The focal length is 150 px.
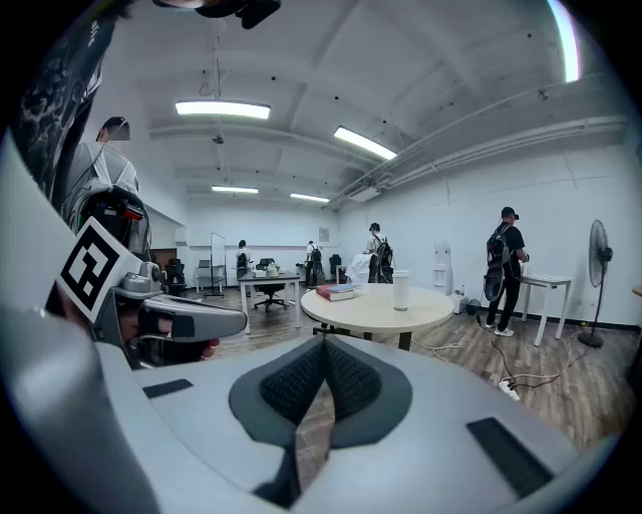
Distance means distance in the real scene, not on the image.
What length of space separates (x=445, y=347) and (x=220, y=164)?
5812 mm

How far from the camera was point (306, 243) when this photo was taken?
5.982 m

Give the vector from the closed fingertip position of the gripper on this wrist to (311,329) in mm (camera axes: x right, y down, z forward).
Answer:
(-179, 1019, 2062)

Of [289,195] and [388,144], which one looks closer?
[388,144]

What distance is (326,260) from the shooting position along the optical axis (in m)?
6.362

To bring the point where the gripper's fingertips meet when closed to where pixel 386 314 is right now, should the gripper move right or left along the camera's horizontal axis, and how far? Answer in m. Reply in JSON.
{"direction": "right", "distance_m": 0.307}

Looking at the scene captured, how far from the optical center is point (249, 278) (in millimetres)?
1926

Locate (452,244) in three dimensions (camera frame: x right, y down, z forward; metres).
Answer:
(2.644, -0.300, 2.545)

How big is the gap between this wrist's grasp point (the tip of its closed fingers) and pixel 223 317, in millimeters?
81

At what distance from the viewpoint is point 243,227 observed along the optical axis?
5.027 meters

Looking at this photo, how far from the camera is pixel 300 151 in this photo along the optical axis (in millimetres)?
3060

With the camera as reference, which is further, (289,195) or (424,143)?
(289,195)

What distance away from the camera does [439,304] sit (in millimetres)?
723

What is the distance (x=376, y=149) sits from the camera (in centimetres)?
226.6

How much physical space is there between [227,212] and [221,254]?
158.0 centimetres

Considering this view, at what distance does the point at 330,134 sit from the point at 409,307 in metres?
3.664

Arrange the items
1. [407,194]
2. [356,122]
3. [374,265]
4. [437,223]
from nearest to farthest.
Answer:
[374,265] < [356,122] < [437,223] < [407,194]

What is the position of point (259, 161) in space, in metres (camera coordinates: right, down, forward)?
(-1.730, -2.632, 3.478)

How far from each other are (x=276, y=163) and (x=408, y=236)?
403.8cm

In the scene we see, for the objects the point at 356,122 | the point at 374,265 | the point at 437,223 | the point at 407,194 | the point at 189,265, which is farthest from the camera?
the point at 189,265

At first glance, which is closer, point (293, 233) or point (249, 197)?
point (249, 197)

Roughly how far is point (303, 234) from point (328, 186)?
2.073 metres

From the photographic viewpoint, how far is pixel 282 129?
8.408 feet

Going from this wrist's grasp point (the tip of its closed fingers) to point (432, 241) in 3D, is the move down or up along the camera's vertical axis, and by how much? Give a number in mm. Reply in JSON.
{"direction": "up", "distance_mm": 451}

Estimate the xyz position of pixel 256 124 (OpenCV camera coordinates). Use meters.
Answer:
(-1.378, -2.740, 2.341)

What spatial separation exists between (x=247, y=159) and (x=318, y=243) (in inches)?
154.82

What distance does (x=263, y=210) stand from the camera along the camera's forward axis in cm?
529.0
